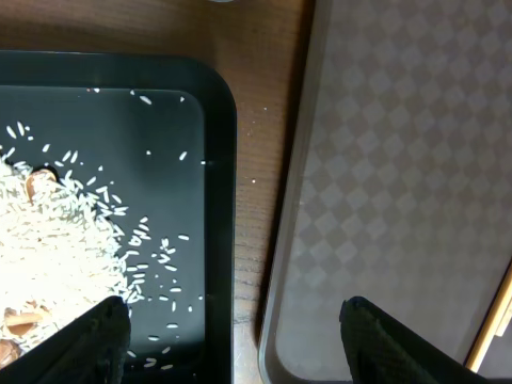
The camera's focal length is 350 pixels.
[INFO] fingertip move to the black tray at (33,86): left by 98 mm / up by 44 mm / forward by 104 mm
